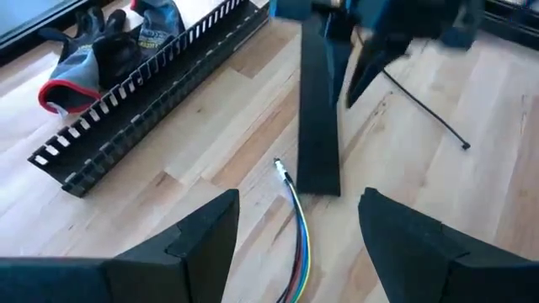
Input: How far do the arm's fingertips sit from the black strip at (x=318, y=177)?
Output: approx 22.4cm
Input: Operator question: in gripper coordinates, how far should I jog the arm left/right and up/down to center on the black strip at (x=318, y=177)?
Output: 4.6cm right and 8.4cm down
